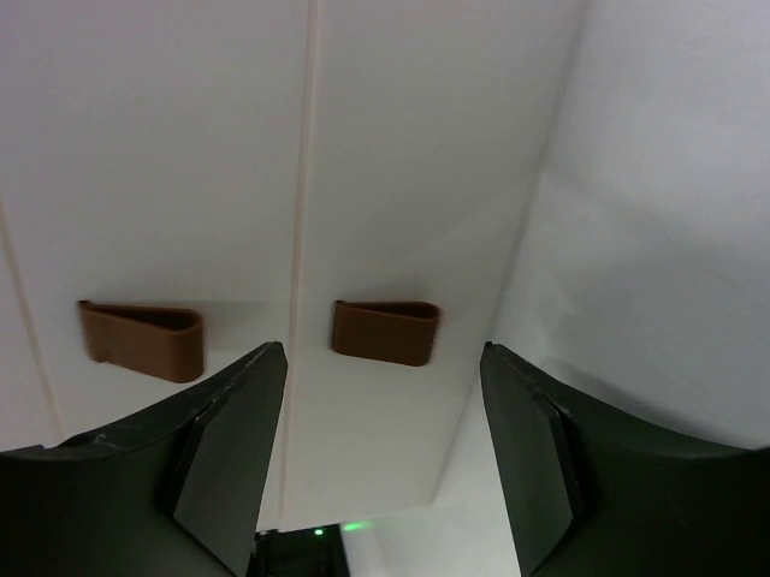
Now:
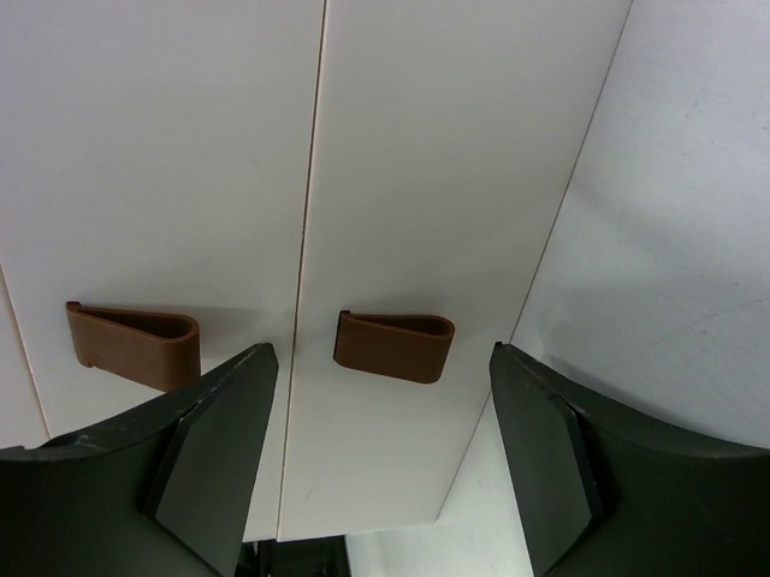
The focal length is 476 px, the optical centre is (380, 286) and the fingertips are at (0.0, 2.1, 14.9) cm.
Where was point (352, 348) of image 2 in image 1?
[347, 335]
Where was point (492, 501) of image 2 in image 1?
[485, 484]
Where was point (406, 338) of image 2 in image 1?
[396, 323]
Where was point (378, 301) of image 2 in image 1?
[369, 289]
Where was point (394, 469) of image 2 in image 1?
[391, 454]
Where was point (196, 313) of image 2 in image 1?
[200, 306]
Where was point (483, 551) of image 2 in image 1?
[477, 538]
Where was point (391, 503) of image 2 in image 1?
[389, 487]
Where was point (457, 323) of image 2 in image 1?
[444, 307]
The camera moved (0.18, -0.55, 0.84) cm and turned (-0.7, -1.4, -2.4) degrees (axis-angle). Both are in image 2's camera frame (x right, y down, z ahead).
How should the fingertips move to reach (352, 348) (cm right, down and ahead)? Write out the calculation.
In image 1: (347, 335)
Lens distortion: small
With the camera's turn undone = (347, 335) rotated by (0.7, 1.4, 2.4) degrees = (357, 328)
Shift in y = 328 - 348 = -20 px
Pixels from centre = 328 - 286 = 42 px
Depth = (focal length × move down - pixels from centre × move ahead) / shift = (476 × (-0.55) - 42 × 0.84) / (-20) = (-261.8 - 35.28) / (-20) = -297.08 / (-20) = 14.9 cm
Right of the camera = (x - centre x) × depth / focal length = (352 - 380) × 14.9 / 476 = -0.9 cm
Down from the camera = (y - centre y) × depth / focal length = (348 - 286) × 14.9 / 476 = 1.9 cm
Offset = (right, down, depth) - fingertips = (-0.9, 1.9, 14.9) - (0.0, 2.1, 14.9) = (-0.9, -0.2, 0.0) cm
If I closed now, would that point be between the fingertips? yes
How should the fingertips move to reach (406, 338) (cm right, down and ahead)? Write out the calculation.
In image 1: (396, 323)
Lens distortion: small
With the camera's turn undone = (396, 323) rotated by (0.7, 1.4, 2.4) degrees = (406, 318)
Shift in y = 318 - 338 = -20 px
Pixels from centre = 318 - 286 = 32 px
Depth = (focal length × move down - pixels from centre × move ahead) / shift = (476 × (-0.55) - 32 × 0.84) / (-20) = (-261.8 - 26.88) / (-20) = -288.68 / (-20) = 14.4 cm
Right of the camera = (x - centre x) × depth / focal length = (406 - 380) × 14.4 / 476 = 0.8 cm
Down from the camera = (y - centre y) × depth / focal length = (338 - 286) × 14.4 / 476 = 1.6 cm
Offset = (right, down, depth) - fingertips = (0.8, 1.6, 14.4) - (0.0, 2.1, 14.9) = (0.8, -0.5, -0.5) cm
If I closed now, would that point be between the fingertips? yes
